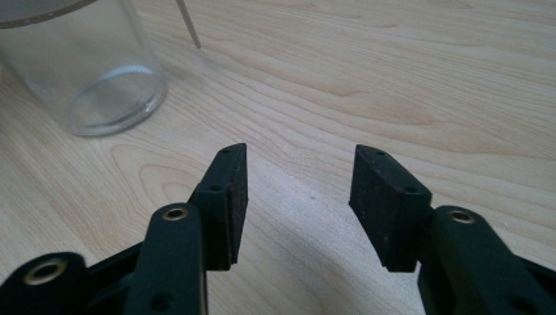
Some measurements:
Depth reading at the spot at pixel (155, 130)? Use centimeters.
18.4
Give me the range from the camera to the spot at pixel (365, 280). Use centimeters.
11.9
Which object has the greater depth, the spot at pixel (329, 298) or the spot at pixel (501, 131)?
spot at pixel (501, 131)
Which sits in front relative to the camera, the spot at pixel (143, 30) or the spot at pixel (213, 255)?
spot at pixel (213, 255)
depth of the spot at pixel (287, 114)
Use centimeters.
18.5
What's the distance between the spot at pixel (143, 30) and the spot at pixel (287, 114)? Use centimeters.
10.0
Give an estimate of the distance between the spot at pixel (155, 130) and the spot at pixel (365, 280). Use centimeters.
15.0
What's the length of the vector from the spot at pixel (213, 255) to the spot at pixel (329, 298)? Use centimeters.
6.4
